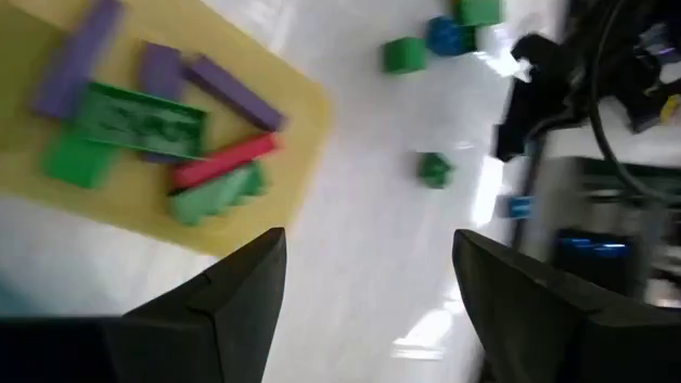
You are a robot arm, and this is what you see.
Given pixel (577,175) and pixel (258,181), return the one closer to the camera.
pixel (258,181)

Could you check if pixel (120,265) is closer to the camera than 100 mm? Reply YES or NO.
NO

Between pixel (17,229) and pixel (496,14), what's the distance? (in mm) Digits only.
505

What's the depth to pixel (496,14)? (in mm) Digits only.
434

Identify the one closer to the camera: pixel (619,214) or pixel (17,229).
pixel (17,229)

